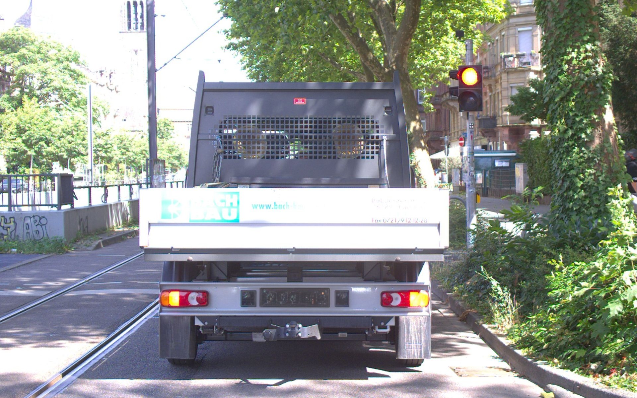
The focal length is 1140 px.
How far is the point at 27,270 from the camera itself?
58.2ft

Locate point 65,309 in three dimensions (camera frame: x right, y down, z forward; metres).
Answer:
(-2.80, 1.27, 12.71)

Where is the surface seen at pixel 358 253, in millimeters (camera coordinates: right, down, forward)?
(280, 392, 7605)

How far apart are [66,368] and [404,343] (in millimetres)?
2631

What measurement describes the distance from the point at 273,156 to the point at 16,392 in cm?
323

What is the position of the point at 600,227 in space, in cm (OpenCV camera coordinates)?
(278, 31, 1110)

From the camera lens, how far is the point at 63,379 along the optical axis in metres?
8.38

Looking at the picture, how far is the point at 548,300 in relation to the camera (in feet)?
34.3

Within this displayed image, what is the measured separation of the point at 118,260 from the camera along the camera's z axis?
19.7m

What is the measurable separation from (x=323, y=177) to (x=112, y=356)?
2.37m

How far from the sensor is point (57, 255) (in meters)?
20.6

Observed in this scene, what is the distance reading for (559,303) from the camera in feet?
28.9

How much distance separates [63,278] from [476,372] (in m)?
9.04

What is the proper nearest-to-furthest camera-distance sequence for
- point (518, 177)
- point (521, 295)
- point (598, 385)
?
point (598, 385)
point (521, 295)
point (518, 177)

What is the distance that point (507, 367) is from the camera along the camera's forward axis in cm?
896

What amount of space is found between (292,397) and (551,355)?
7.19 ft

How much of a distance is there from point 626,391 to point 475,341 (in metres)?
3.07

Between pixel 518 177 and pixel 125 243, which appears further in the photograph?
pixel 518 177

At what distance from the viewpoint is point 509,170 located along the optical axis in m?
53.9

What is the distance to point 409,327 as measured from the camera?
8.29 metres

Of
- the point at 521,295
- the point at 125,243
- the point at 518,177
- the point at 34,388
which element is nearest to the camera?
the point at 34,388

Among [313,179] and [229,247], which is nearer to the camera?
[229,247]
